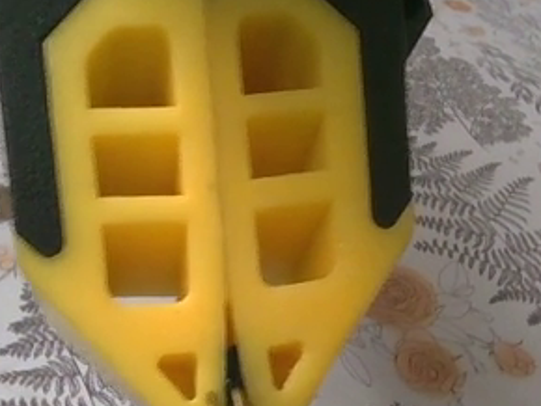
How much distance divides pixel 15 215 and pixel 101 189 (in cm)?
1.2

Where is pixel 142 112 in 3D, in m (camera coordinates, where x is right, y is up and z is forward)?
(-0.016, 0.011, 0.090)

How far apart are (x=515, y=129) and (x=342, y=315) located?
0.401m

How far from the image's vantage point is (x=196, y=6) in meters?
0.091

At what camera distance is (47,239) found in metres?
0.088

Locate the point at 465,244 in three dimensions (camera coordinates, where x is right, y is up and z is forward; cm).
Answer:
(9.7, -2.1, 36.6)

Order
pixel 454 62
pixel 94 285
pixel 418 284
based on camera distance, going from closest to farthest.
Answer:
pixel 94 285 → pixel 418 284 → pixel 454 62

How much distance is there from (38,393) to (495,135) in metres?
0.315

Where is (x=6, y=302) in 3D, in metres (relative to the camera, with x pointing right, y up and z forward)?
(-0.109, -0.041, 0.296)

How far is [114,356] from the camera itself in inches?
3.50

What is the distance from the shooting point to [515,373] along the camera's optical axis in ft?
0.999

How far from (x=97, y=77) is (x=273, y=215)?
0.028 meters

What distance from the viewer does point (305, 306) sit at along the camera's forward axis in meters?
0.094

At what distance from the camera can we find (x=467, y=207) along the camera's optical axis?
0.391 metres

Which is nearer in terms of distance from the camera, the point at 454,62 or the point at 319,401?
the point at 319,401

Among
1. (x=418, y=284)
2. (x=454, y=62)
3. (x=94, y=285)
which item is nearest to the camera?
(x=94, y=285)

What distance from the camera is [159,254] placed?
9.6 centimetres

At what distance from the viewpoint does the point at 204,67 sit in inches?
3.56

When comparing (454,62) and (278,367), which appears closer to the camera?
(278,367)

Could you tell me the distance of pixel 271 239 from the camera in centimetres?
9.9

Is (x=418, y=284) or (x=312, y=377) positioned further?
(x=418, y=284)

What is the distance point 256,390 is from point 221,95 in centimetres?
3.7

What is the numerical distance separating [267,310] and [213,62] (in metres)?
0.032
